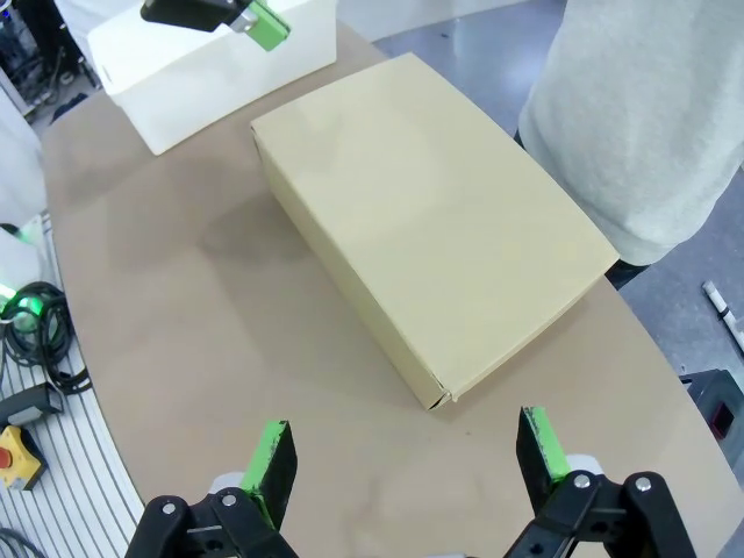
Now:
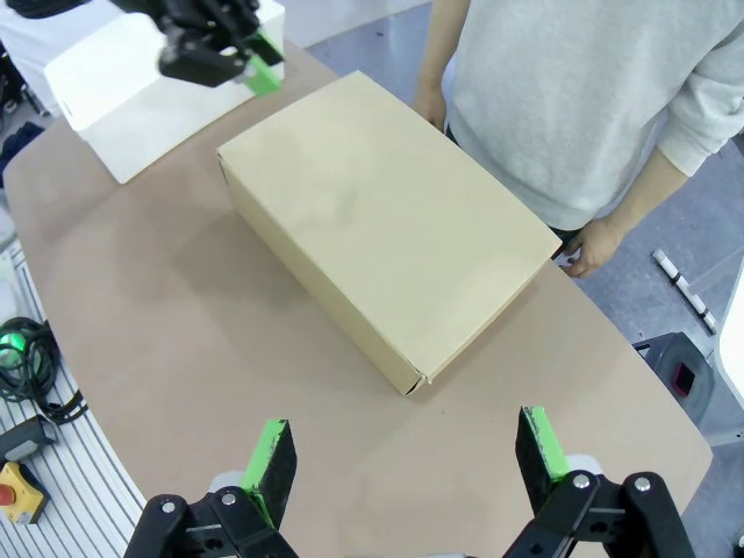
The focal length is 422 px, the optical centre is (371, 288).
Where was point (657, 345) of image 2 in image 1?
[700, 381]
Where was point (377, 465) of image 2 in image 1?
[388, 483]
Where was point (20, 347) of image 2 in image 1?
[37, 311]
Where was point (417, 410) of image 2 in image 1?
[441, 429]
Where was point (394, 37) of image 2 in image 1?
[459, 39]
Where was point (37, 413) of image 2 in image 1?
[46, 380]
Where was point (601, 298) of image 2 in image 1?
[647, 326]
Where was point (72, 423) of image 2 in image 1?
[80, 395]
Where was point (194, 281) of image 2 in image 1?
[217, 262]
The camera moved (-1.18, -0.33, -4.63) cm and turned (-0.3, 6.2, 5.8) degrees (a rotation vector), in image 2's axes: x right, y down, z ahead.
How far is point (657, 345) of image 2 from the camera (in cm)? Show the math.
Match in image 1: (700, 381)
Lens distortion: too large to triangulate
Depth by eye ≈ 105.6 cm
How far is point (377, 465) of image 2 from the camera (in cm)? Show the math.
Match in image 1: (388, 483)
Lens distortion: too large to triangulate
Depth by eye ≈ 43.9 cm
